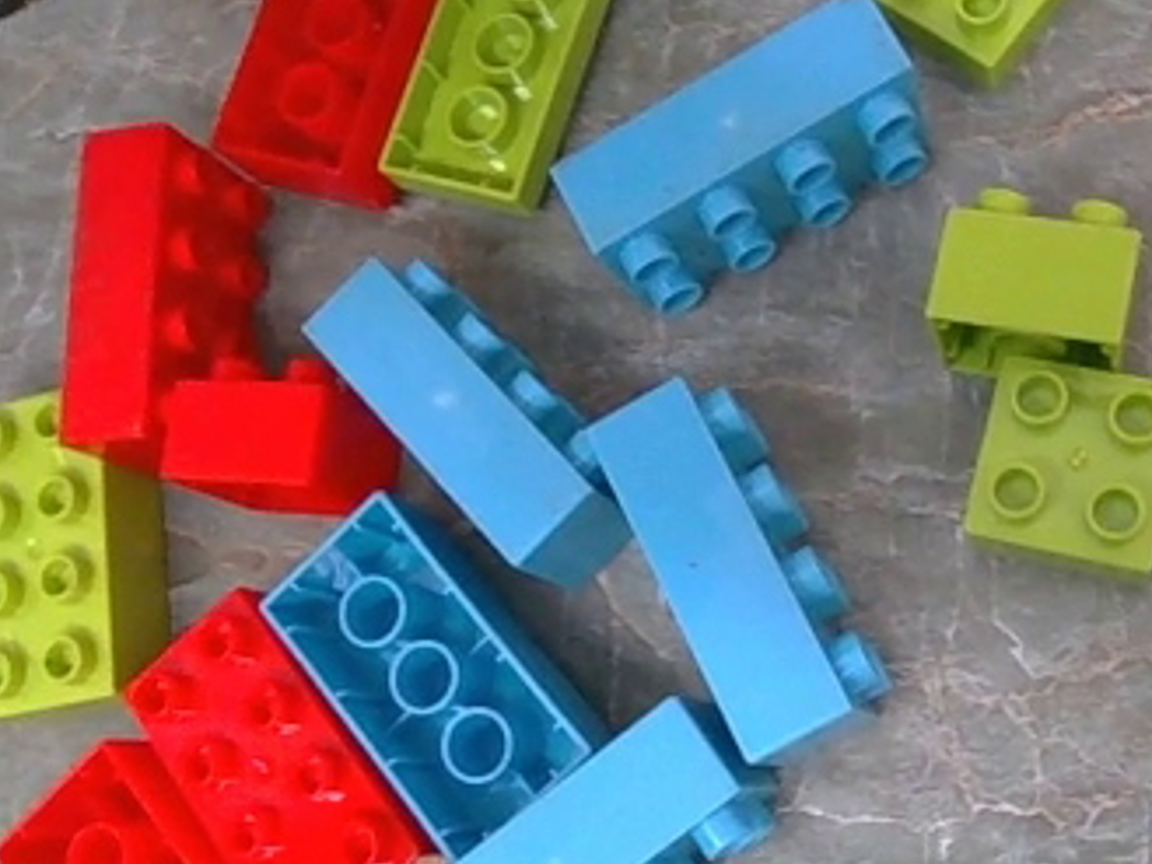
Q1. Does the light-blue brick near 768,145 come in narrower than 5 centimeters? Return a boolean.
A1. true

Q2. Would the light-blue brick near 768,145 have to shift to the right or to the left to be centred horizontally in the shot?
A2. left

